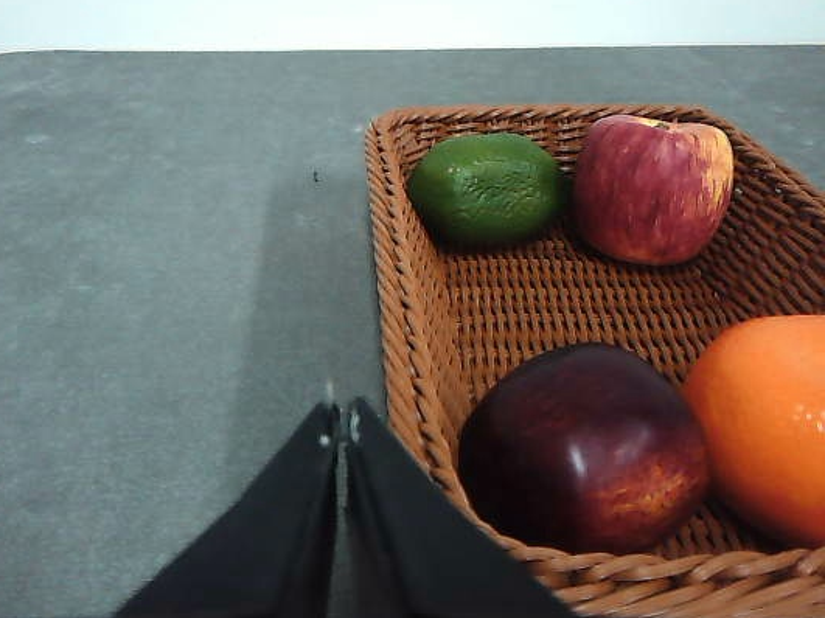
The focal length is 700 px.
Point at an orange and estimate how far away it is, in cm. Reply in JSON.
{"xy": [763, 416], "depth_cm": 20.3}
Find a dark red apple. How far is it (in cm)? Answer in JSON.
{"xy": [584, 447], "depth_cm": 18.8}
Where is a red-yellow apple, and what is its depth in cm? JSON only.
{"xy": [653, 185], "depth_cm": 31.9}
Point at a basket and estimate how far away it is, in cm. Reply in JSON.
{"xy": [414, 284], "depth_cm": 25.7}
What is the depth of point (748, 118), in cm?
55.6
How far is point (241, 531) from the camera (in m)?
0.083
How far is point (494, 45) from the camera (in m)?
0.720
